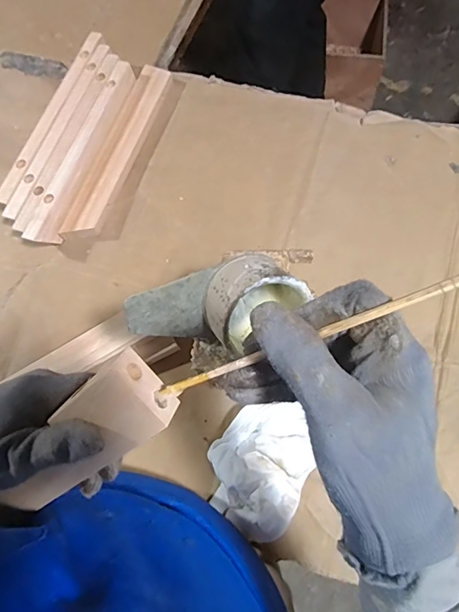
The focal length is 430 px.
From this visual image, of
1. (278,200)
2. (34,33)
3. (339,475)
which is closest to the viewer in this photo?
(339,475)

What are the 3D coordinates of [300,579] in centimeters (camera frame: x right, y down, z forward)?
(19.3, 73.9, 110.2)

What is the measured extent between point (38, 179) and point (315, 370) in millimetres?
531

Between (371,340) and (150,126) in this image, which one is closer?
(371,340)

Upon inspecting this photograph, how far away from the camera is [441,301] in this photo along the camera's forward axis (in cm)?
52.0

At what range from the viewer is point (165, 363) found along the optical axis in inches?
20.46

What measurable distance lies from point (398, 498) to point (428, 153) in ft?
1.800

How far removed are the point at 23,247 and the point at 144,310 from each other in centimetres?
33.8

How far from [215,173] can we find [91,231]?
0.610 ft

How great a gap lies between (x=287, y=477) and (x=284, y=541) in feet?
0.229

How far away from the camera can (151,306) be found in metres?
0.353

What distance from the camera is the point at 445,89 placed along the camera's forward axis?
154.9 cm

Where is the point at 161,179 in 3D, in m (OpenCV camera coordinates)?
(-0.092, -0.176, 0.614)

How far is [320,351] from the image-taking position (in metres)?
0.180

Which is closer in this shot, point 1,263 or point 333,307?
point 333,307

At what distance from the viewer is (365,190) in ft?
1.889

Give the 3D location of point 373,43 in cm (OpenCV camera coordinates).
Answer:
(50.9, -92.1, 150.2)

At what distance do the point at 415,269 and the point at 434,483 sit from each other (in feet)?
1.359

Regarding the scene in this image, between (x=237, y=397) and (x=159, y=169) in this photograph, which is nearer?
(x=237, y=397)

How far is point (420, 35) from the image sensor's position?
64.60 inches

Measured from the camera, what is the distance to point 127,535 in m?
0.310

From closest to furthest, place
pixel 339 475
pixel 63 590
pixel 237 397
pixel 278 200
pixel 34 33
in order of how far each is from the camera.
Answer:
pixel 339 475
pixel 237 397
pixel 63 590
pixel 278 200
pixel 34 33

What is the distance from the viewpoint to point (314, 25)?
1144 millimetres
